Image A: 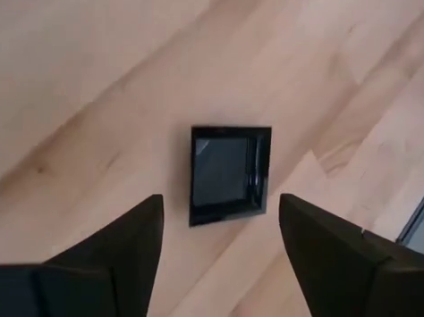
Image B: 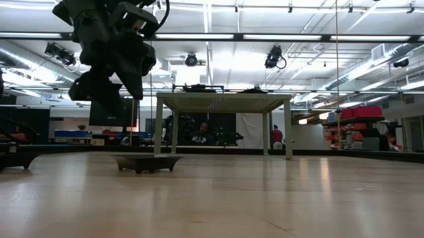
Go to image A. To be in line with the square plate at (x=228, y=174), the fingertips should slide 1.1 cm right.
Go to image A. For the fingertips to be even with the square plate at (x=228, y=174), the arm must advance 8.6 cm.
